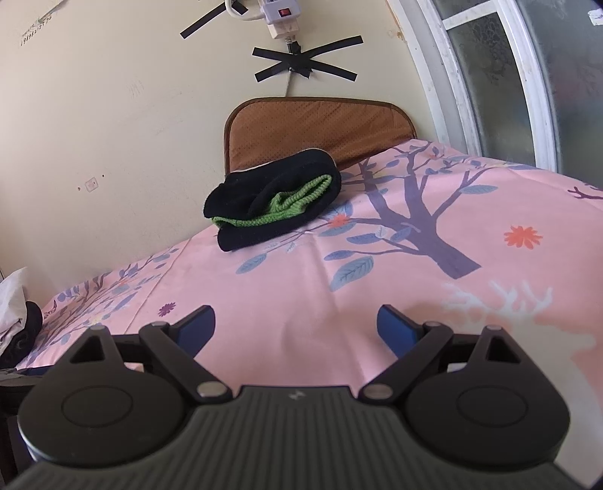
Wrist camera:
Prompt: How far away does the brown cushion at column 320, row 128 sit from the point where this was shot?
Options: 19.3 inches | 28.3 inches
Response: 19.3 inches

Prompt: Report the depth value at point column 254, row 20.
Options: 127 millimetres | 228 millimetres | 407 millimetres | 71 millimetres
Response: 407 millimetres

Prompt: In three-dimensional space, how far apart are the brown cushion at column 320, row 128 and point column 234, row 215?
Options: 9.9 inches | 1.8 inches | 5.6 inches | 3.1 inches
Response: 9.9 inches

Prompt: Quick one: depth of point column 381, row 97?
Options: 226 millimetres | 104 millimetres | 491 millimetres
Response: 491 millimetres

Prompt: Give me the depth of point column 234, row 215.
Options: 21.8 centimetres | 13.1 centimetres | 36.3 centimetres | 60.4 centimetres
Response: 36.3 centimetres

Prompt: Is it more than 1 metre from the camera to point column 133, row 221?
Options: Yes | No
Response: No

